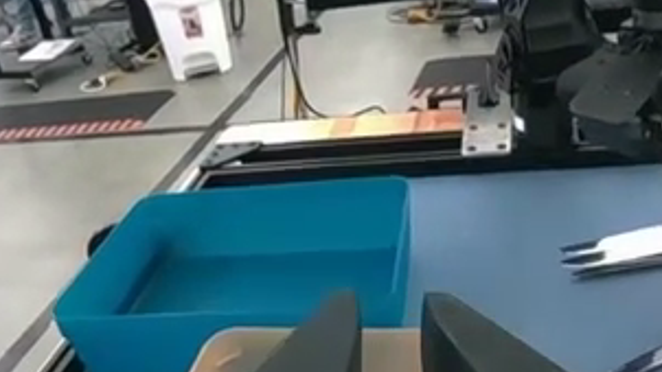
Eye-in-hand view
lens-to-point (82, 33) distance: 4.94 m
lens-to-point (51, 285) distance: 2.34 m
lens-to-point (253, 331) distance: 0.45 m
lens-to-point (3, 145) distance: 3.60 m
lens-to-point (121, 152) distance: 3.24 m
